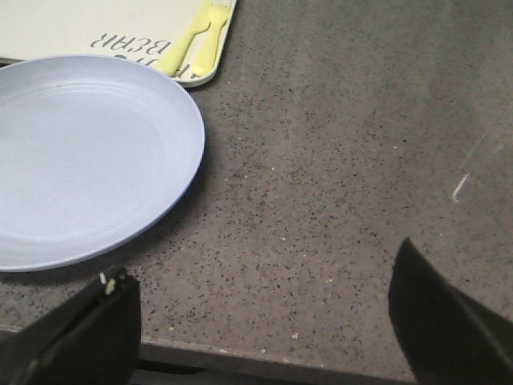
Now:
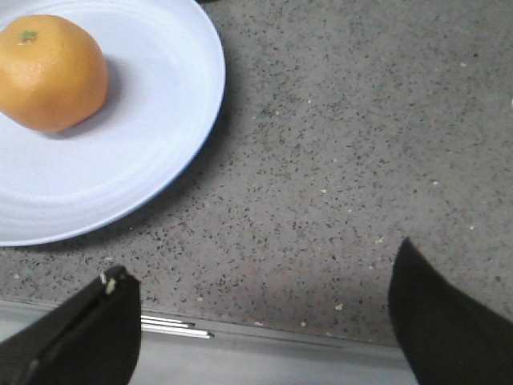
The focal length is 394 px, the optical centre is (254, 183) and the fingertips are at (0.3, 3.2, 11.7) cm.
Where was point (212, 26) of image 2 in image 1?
[195, 105]
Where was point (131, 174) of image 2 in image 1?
[118, 219]
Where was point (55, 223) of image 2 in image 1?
[44, 257]
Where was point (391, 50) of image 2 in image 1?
[338, 134]
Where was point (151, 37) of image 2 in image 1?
[142, 114]
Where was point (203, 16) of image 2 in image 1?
[188, 97]
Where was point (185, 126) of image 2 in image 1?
[168, 182]
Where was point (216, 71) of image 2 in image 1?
[197, 140]
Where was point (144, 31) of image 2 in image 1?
[137, 109]
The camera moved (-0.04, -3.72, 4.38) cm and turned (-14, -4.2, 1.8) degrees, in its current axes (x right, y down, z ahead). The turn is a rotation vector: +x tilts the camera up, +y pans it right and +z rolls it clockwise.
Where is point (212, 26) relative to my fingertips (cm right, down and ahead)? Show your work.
Match in image 1: (195, 105)
Lens distortion: small, but the point shifts too little to triangulate reliably
Depth by eye ≈ 27.3 cm
Right of the camera ≈ -2.9 cm
Down from the camera ≈ -10.7 cm
From the fingertips = (right, down, depth) − fingertips = (-2.9, -10.7, 27.3) − (0.3, 3.2, 11.7) = (-3.2, -13.9, 15.6) cm
Would closing now pinch that exact spot? no
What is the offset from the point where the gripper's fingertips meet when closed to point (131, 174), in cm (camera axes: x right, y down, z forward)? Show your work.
Match in image 1: (118, 219)
Lens distortion: small
With the camera's turn undone = (118, 219) rotated by (14, 4.2, -1.8) degrees = (149, 126)
Shift in y = 126 − 174 = -48 px
Pixels from centre = 126 − 183 = -57 px
Depth = (focal length × move down − pixels from centre × move ahead) ÷ shift = (394 × (-3.72) − (-57) × 4.38) ÷ (-48) = (-1465.68 − (-249.66)) ÷ (-48) = -1216.02 ÷ (-48) = 25.3 cm
Right of the camera = (x − centre x) × depth ÷ focal length = (131 − 254) × 25.3 ÷ 394 = -7.9 cm
Down from the camera = (y − centre y) × depth ÷ focal length = (174 − 183) × 25.3 ÷ 394 = -0.6 cm
From the fingertips = (right, down, depth) − fingertips = (-7.9, -0.6, 25.3) − (0.3, 3.2, 11.7) = (-8.2, -3.8, 13.6) cm
Would closing now pinch that exact spot? no
